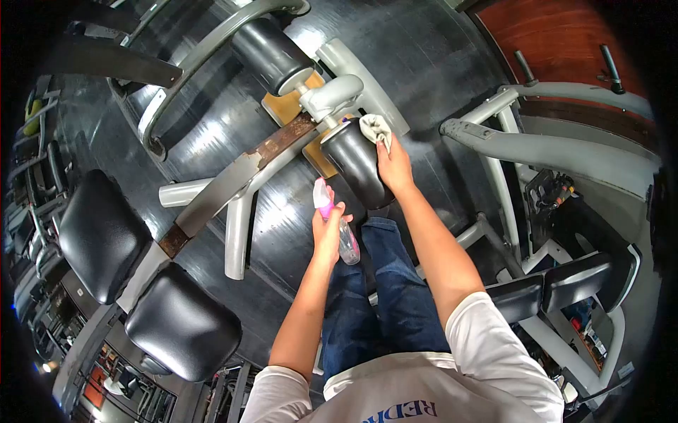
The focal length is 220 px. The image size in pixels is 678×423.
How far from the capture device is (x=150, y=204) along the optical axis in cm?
100.9

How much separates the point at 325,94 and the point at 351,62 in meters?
0.451

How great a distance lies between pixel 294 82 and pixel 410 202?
0.351 m

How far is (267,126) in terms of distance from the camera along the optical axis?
877mm

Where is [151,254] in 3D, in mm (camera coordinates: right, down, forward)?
(-400, 69, 335)

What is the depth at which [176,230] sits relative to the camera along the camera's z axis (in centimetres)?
37.9

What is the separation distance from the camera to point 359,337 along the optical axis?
53.5 centimetres

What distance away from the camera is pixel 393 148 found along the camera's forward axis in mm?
413

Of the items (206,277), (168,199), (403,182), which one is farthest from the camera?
(206,277)

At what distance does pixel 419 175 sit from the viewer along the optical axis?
3.177 ft

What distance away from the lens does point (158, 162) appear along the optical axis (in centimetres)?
84.9

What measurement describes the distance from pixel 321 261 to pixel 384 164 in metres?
0.230

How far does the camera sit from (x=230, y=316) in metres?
0.404

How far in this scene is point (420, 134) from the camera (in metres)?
0.873

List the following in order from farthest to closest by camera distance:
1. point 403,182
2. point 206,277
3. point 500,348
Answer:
point 206,277 → point 403,182 → point 500,348

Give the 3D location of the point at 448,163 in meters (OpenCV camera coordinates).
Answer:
(0.537, -0.283, 0.921)

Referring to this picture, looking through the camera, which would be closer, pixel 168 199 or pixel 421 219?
pixel 421 219

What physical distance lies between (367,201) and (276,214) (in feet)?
2.166

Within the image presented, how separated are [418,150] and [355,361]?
0.882m

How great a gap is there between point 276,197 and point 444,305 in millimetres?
890

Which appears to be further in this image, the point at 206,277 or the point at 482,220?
the point at 206,277

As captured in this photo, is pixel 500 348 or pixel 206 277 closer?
pixel 500 348

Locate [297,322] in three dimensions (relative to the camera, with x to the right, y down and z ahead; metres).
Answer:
(-0.070, 0.177, 0.350)
